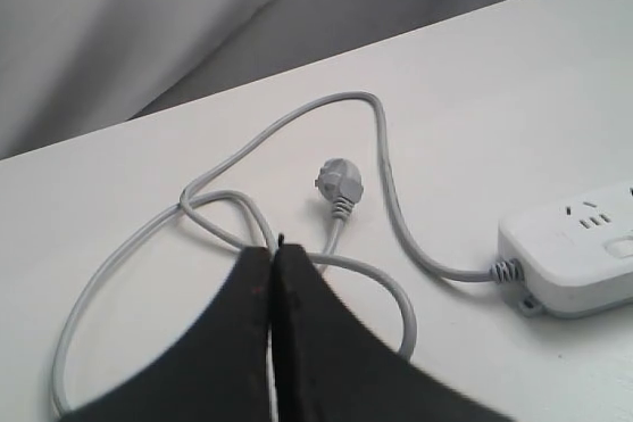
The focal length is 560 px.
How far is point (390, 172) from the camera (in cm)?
43.9
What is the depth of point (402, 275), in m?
0.35
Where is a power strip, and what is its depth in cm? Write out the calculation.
Location: (571, 246)
Edges: (561, 200), (593, 312)
Apparent size = sqrt((593 - 561)**2 + (312 - 200)**2) = 116 px
Physical size ~ 6.3 cm
Depth = focal length * physical size / apparent size = 560 * 6.3 / 116 = 30.4 cm
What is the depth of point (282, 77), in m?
0.63
